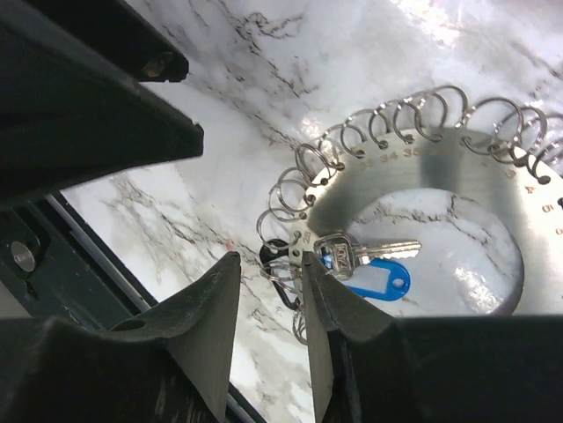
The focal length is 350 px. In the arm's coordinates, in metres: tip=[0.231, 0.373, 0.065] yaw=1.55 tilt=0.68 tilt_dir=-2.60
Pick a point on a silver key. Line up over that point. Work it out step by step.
Silver key: pixel (340, 255)
Where the gripper would land: (306, 224)
Error right in the image ≈ 0.021 m
Error up in the image ≈ -0.012 m
Image right, in the arm's axes = (cos(yaw), sin(yaw)) = (cos(1.55), sin(1.55)) = (0.021, 1.000)
Image up, in the arm's axes = (-sin(yaw), cos(yaw)) = (-1.000, 0.021)
Move = error right × image right + error up × image up = 0.021 × (0.021, 1.000) + (-0.012) × (-1.000, 0.021) = (0.012, 0.021) m
New position = tip + move = (0.231, 0.373) + (0.012, 0.021) = (0.243, 0.394) m
Distance to move = √(0.012² + 0.021²) = 0.024 m
Lined up before moving (within 0.02 m)? 0.024 ≥ 0.02, so no
